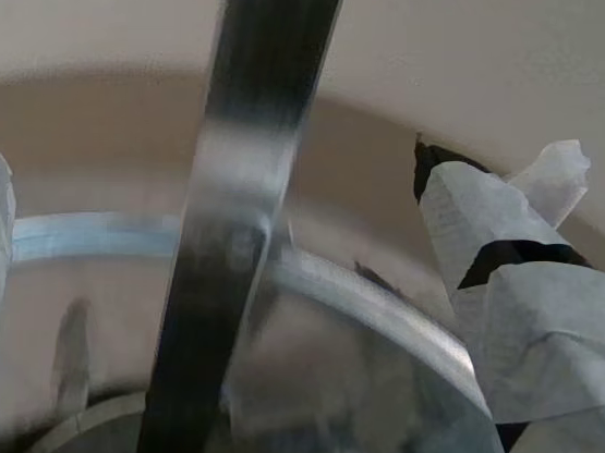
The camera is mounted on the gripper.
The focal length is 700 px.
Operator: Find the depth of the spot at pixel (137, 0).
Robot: Its depth is about 18.2 centimetres.
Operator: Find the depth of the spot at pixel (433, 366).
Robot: Its depth is about 16.2 centimetres.
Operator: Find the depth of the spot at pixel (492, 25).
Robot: Its depth is about 19.0 centimetres.
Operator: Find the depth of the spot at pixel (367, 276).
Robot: Its depth is about 16.3 centimetres.
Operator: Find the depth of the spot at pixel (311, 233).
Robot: Its depth is about 16.6 centimetres.
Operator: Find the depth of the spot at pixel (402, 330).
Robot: Its depth is about 16.2 centimetres.
